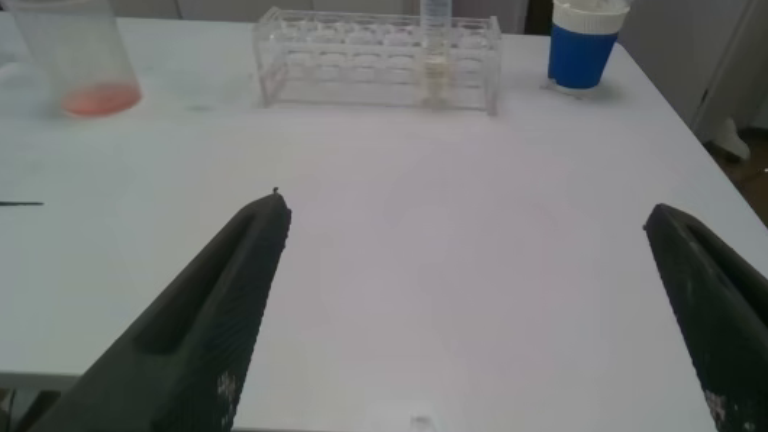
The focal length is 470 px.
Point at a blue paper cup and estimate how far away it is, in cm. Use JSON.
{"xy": [587, 18], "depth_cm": 46.1}
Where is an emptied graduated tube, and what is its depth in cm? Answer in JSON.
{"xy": [436, 5], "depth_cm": 42.7}
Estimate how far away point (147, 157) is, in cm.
40.2
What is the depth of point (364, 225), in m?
0.348
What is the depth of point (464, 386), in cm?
25.2
